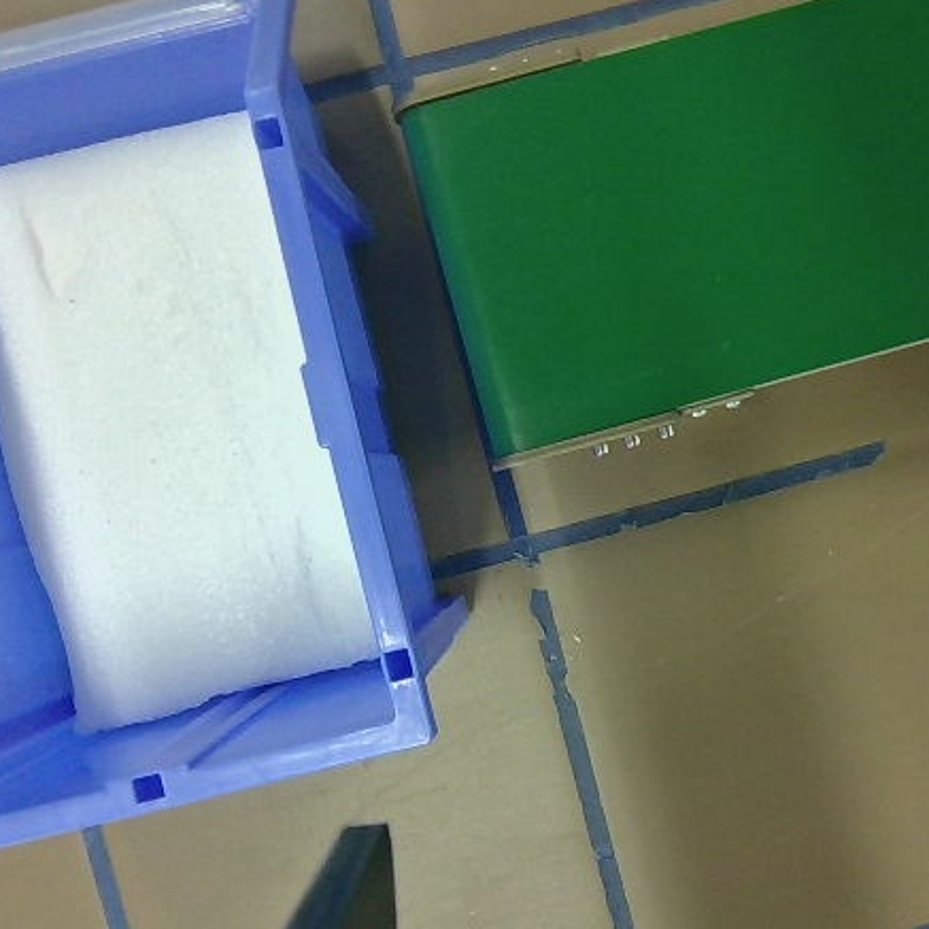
Would you say the blue bin at (11,772) is less than 0.63 metres from the gripper's fingertips?
A: No
B: Yes
Answer: B
